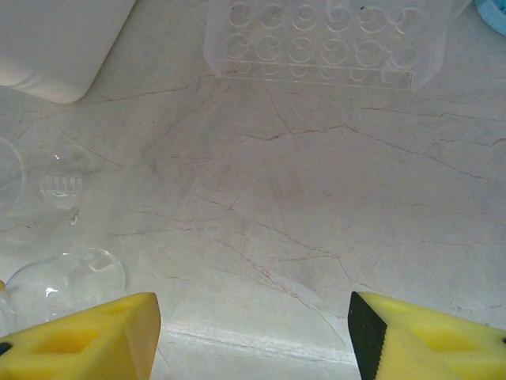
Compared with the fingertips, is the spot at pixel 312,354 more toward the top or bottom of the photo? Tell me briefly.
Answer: The spot at pixel 312,354 is closer to the bottom edge than the fingertips.
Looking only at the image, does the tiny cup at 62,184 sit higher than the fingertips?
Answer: Yes.
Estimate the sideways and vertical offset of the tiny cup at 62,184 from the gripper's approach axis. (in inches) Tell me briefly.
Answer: The gripper should go 5.6 in left and 1.0 in down.
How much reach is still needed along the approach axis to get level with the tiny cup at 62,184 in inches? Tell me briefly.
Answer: Roughly 5.5 in ahead of the tips.
